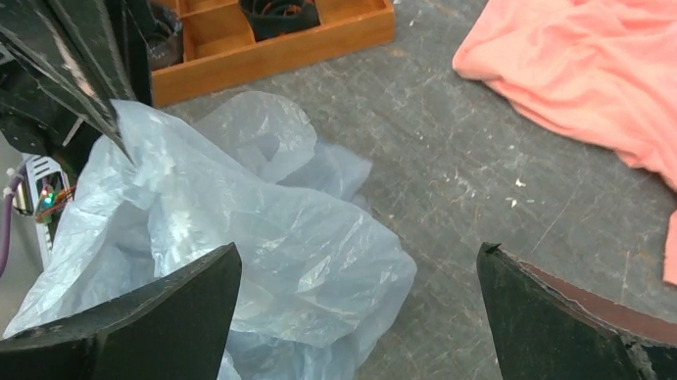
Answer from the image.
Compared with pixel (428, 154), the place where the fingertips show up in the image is lower.
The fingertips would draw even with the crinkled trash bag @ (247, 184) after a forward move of 2.4 cm.
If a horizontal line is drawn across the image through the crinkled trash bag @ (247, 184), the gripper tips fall below it.
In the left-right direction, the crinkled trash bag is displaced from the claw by 4.1 cm left.
